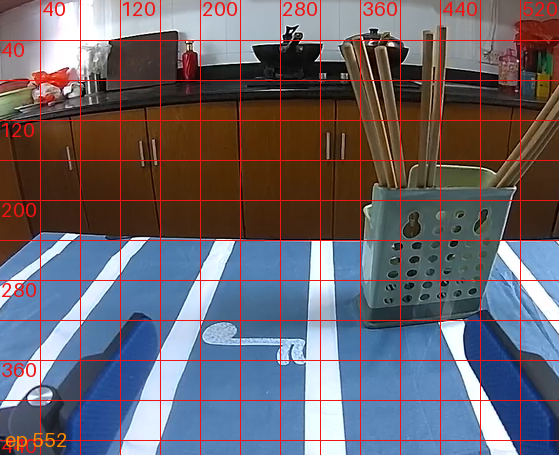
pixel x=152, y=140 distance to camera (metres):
1.42
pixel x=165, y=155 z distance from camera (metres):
1.44
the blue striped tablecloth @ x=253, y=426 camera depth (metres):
0.24
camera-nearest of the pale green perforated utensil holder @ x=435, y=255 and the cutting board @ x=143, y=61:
pale green perforated utensil holder
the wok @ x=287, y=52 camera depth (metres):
1.40
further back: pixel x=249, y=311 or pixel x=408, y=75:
pixel x=408, y=75
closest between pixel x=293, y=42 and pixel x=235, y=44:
pixel x=293, y=42
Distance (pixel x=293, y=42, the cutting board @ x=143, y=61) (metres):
0.88
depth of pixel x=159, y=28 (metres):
1.73
